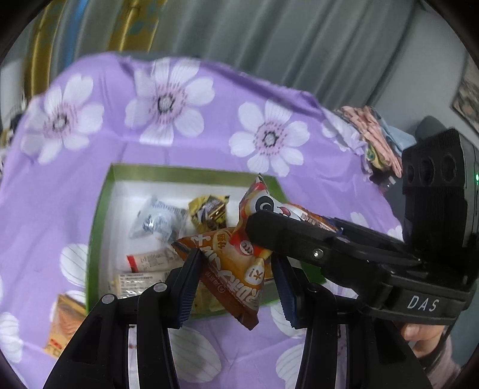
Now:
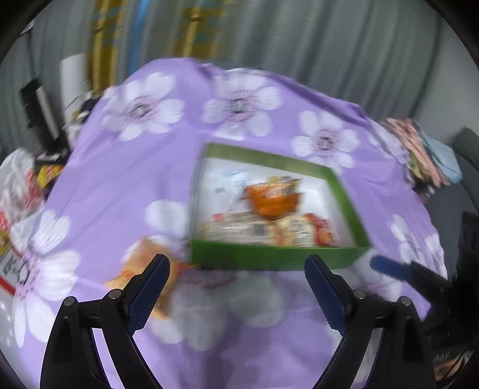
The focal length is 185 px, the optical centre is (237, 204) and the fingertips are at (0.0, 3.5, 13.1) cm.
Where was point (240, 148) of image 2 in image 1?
[154, 167]
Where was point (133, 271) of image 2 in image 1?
[57, 341]
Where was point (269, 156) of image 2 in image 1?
[192, 171]
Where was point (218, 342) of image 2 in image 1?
out of view
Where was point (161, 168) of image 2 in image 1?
[75, 197]
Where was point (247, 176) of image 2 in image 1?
[168, 196]
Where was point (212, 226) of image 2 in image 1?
[123, 280]
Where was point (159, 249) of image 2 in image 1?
[75, 309]
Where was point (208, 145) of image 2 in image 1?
[113, 166]
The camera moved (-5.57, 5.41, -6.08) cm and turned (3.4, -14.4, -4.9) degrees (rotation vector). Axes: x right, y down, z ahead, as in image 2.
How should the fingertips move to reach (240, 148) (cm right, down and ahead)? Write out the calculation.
Match in image 1: (154, 167)
Lens distortion: too large to triangulate
Depth ≈ 31.8 cm
Right of the camera ≈ 0.5 cm
Down from the camera ≈ -9.9 cm
Offset = (right, down, depth) - fingertips = (0.5, -9.9, 31.8) - (0.0, 3.5, 13.1) = (0.5, -13.4, 18.7) cm
If I closed now, would that point be between the fingertips? no
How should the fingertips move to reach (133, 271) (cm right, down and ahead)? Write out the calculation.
Match in image 1: (57, 341)
Lens distortion: too large to triangulate
Depth ≈ 17.4 cm
Right of the camera ≈ -11.8 cm
Down from the camera ≈ 7.5 cm
Offset = (right, down, depth) - fingertips = (-11.8, 7.5, 17.4) - (0.0, 3.5, 13.1) = (-11.8, 4.0, 4.3) cm
If I closed now, would that point be between the fingertips? no
